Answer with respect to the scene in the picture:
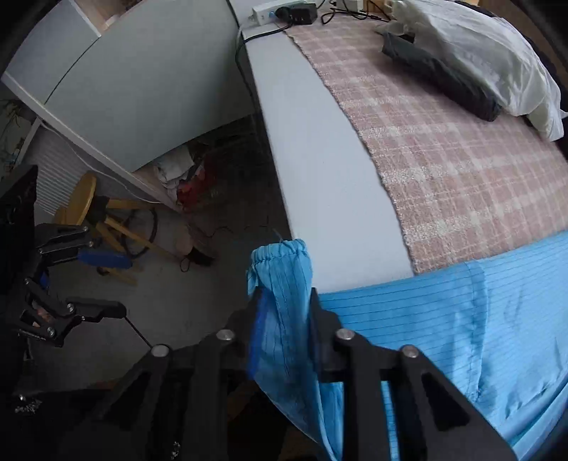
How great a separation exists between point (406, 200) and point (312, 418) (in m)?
0.161

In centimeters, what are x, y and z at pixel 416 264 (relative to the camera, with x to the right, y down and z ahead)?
(9.1, 2.0, 13.1)

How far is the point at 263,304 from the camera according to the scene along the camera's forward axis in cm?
10.8

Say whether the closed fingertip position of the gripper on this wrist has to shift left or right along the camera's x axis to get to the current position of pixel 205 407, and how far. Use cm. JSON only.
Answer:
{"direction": "left", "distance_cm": 2.4}

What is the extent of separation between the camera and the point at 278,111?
196 millimetres

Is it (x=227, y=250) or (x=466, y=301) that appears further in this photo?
(x=227, y=250)

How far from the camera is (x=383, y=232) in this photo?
0.143m

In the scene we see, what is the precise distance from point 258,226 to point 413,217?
893 mm

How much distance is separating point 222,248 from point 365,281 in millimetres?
944

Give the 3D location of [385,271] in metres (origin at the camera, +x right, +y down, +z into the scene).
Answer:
(0.068, 0.025, 0.135)

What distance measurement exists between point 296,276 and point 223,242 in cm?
95.2

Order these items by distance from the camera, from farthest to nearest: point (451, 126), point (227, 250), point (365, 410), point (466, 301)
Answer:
point (227, 250) → point (451, 126) → point (466, 301) → point (365, 410)

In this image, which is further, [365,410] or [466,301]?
[466,301]

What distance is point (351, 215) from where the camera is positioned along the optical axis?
0.499 feet

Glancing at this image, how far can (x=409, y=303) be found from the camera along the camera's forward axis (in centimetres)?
12.2

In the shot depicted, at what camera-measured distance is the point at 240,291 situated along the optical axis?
0.944 metres

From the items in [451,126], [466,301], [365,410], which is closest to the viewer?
[365,410]

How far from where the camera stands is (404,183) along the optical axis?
0.149 meters

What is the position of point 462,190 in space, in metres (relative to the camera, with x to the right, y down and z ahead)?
(0.148, -0.037, 0.136)

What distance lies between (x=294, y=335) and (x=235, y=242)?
0.932 meters

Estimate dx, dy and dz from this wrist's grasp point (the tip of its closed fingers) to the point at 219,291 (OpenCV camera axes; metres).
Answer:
(-0.303, 0.227, 0.830)

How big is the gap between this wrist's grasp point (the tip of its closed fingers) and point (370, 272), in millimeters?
58

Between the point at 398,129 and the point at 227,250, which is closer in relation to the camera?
the point at 398,129

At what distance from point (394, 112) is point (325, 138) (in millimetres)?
80

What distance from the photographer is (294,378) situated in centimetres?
10.3

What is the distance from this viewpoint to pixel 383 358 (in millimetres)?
72

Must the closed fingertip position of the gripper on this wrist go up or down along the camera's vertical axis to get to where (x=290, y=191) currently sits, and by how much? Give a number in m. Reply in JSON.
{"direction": "up", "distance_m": 0.070}
